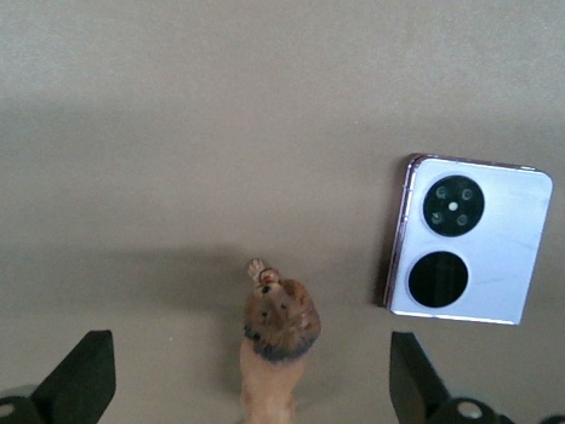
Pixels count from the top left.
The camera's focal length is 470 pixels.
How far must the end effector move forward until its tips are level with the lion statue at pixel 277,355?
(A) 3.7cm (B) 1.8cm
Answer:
B
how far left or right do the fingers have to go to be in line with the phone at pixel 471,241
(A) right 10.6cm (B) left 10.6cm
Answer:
A
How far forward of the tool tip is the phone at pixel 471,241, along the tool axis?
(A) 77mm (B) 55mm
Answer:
A
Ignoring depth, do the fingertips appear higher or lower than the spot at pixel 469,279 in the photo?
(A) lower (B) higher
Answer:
A
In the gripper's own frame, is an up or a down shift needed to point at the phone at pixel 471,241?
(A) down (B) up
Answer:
B
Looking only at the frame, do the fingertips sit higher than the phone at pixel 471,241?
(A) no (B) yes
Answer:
A
